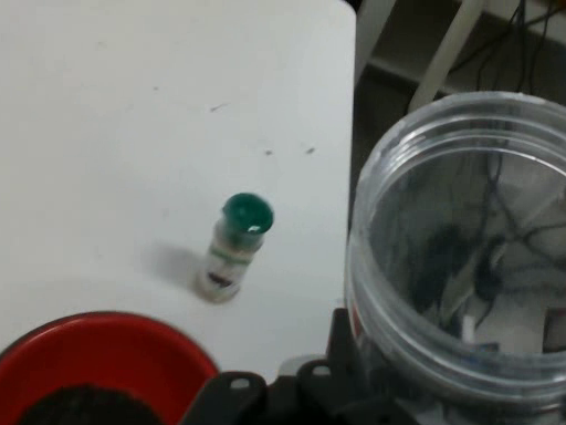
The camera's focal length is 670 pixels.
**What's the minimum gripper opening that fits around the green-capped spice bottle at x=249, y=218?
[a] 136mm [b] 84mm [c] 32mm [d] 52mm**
[c] 32mm

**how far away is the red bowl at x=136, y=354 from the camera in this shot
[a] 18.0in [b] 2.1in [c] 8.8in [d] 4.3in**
[a] 18.0in

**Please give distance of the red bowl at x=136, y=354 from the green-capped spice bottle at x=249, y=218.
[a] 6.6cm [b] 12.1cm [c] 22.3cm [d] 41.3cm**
[b] 12.1cm

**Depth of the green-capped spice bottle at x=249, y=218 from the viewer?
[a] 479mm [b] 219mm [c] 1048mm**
[a] 479mm

